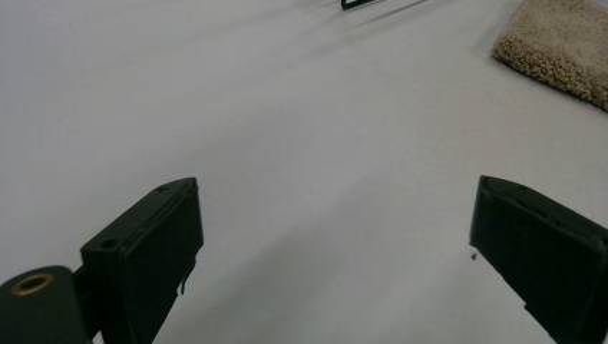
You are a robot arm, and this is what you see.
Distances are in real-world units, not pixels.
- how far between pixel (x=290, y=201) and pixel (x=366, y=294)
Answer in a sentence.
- The Euclidean distance from pixel (x=290, y=201) to pixel (x=366, y=294) measures 57 mm.
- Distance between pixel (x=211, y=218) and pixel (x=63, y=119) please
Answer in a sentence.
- A string stretched from pixel (x=211, y=218) to pixel (x=63, y=119) would measure 110 mm.
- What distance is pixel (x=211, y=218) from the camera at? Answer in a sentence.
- From where the picture was taken, pixel (x=211, y=218) is about 151 mm away.
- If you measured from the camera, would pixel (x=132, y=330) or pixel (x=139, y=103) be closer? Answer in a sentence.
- Looking at pixel (x=132, y=330) and pixel (x=139, y=103), the camera sits closer to pixel (x=132, y=330).
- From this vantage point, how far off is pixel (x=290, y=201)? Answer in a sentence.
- The estimated depth of pixel (x=290, y=201) from the camera is 160 mm.
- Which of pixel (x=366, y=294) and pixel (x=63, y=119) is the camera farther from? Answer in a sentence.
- Of the pair pixel (x=366, y=294) and pixel (x=63, y=119), the one farther out is pixel (x=63, y=119).
